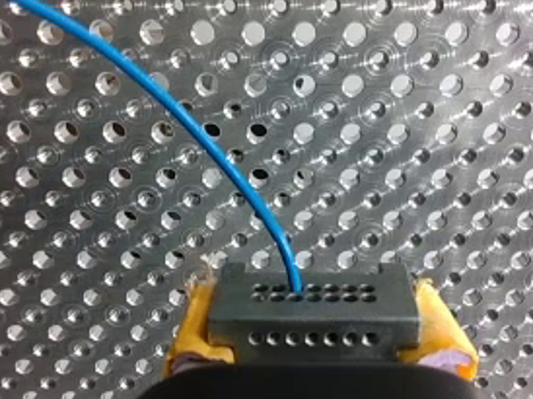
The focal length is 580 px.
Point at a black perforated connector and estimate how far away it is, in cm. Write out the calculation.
Position in the image: (349, 320)
Edge pixels: (211, 312), (417, 312)
Span in the image = 417 - 211 = 206 px
Physical span ≈ 3.9 cm
Depth = focal length * physical span / span in the image = 580 * 3.9 / 206 = 11.0 cm
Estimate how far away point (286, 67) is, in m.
0.237
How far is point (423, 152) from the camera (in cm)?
25.3
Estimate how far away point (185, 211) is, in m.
0.262
